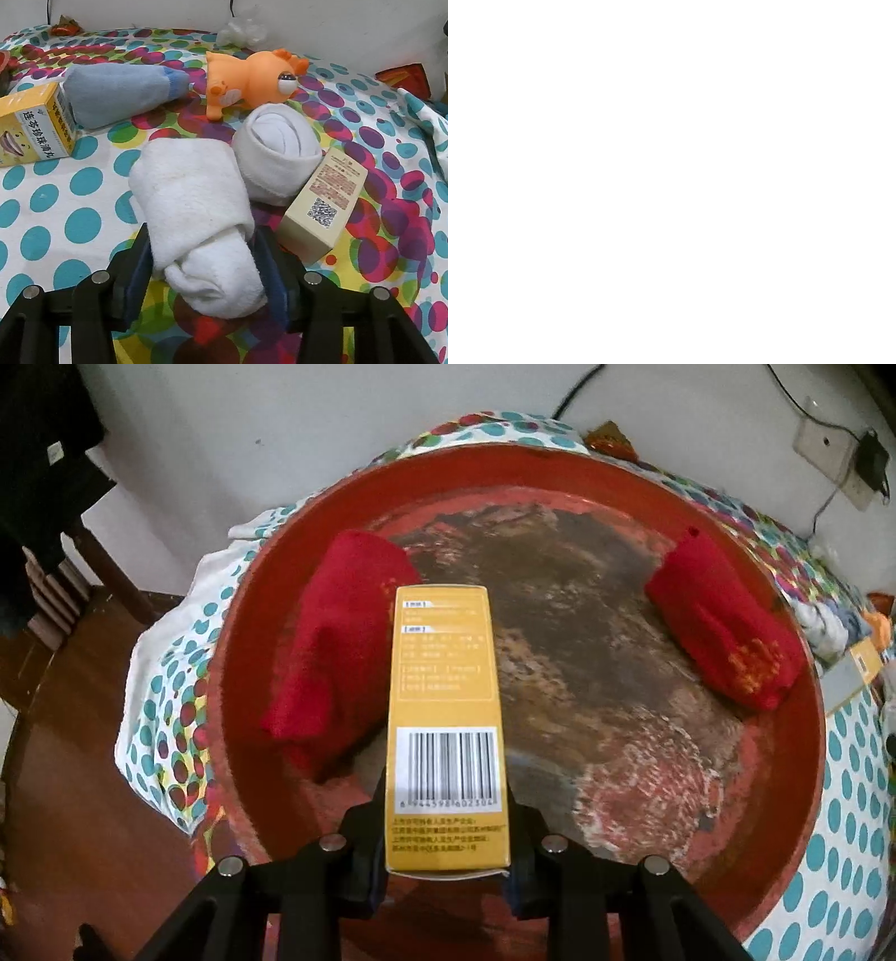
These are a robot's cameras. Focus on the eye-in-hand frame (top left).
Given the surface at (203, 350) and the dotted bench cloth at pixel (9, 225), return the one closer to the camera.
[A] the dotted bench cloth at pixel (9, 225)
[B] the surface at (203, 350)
B
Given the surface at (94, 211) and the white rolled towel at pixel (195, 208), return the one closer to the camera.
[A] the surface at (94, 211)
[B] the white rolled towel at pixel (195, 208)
B
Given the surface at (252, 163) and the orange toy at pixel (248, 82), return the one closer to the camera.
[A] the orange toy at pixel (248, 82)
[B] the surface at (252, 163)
B
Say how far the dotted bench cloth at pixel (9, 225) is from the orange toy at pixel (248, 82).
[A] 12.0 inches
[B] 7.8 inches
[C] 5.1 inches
B
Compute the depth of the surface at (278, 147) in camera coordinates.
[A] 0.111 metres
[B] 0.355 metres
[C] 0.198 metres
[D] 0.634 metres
A
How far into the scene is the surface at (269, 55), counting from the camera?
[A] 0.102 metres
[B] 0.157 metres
B
